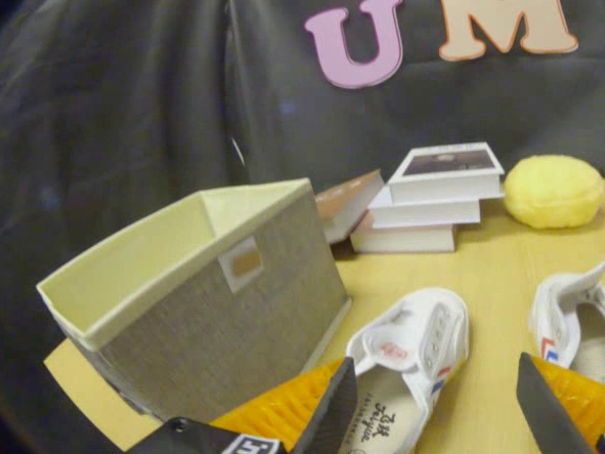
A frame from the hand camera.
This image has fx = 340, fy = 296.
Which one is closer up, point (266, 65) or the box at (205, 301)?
box at (205, 301)

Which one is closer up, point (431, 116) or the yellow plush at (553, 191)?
yellow plush at (553, 191)

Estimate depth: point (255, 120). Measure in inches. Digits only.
45.0

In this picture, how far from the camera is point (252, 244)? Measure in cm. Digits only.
28.2

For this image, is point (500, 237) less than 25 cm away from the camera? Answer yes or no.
No

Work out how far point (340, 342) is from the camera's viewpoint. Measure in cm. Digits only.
33.3

